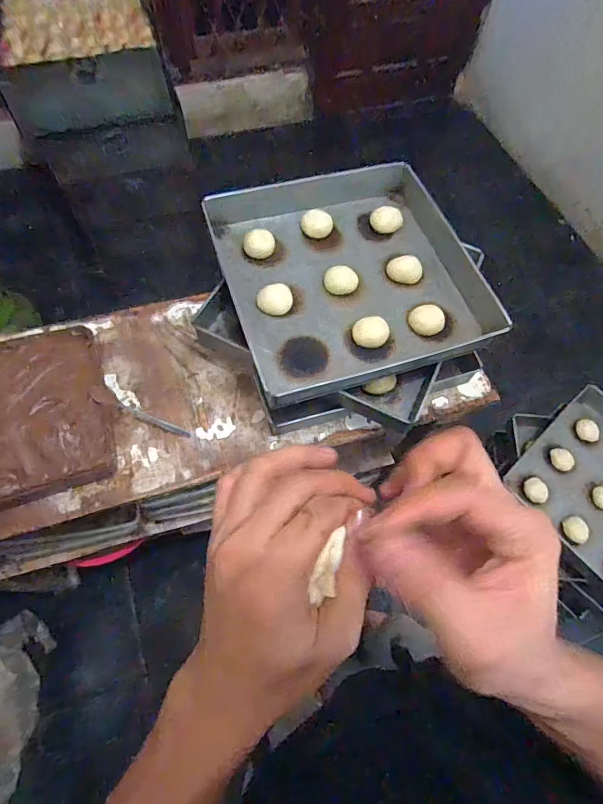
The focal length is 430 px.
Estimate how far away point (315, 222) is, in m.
0.81
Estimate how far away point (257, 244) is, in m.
0.79
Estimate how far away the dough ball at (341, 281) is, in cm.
77.4
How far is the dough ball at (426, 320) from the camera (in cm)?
74.6
